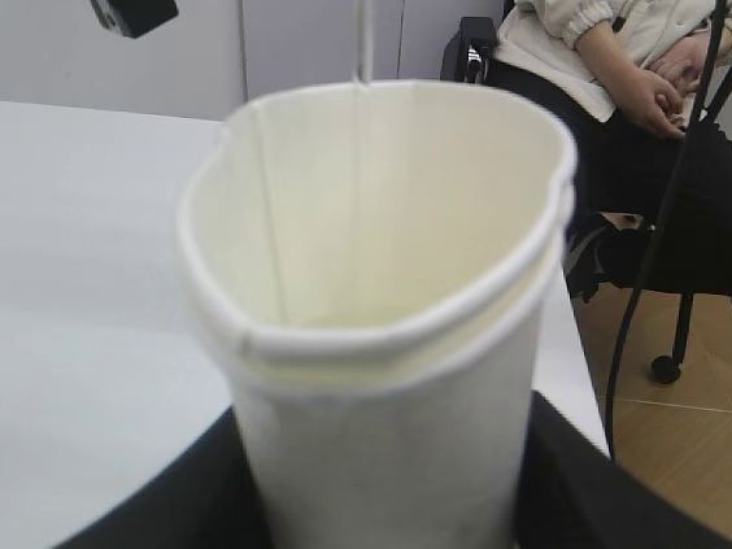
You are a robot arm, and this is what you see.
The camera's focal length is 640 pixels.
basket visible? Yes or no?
No
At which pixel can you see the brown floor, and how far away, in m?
[709, 460], 1.153 meters
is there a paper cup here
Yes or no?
Yes
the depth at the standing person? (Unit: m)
Can't see any standing person
